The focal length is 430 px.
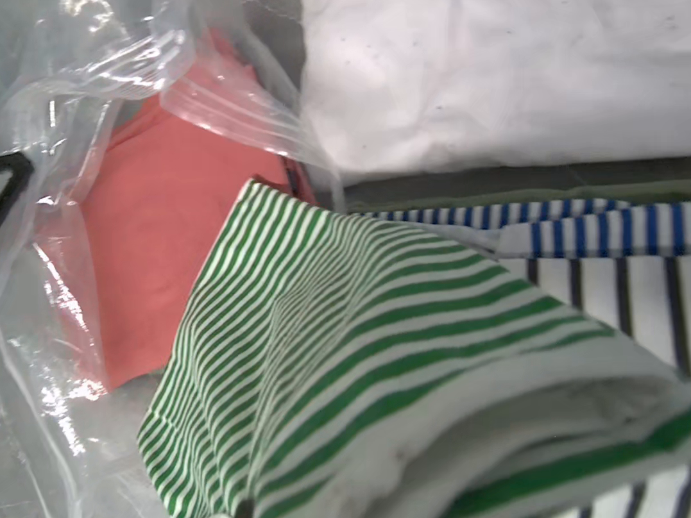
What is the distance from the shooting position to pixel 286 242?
25.0 centimetres

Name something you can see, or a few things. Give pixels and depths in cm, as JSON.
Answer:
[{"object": "red garment", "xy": [160, 224], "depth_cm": 30.7}]

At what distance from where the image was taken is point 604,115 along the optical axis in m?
0.274

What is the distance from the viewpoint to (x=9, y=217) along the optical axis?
279mm

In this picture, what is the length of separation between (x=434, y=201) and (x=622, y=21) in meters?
0.129

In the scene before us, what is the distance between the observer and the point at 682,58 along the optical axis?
0.895ft

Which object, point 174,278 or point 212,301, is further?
point 174,278

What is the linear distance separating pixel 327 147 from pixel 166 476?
23.1cm

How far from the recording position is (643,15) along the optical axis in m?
0.283

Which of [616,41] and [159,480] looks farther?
[616,41]

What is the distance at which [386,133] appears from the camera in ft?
0.998

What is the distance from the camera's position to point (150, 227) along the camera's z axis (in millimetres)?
308

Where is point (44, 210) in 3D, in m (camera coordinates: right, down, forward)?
(-0.226, -0.035, 0.287)

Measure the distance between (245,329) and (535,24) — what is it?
0.238m

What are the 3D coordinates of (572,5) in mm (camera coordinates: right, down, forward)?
(125, -135, 289)

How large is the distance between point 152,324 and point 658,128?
0.322 metres

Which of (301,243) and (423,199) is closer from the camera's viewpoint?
(301,243)

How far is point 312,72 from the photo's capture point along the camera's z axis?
33.6 centimetres
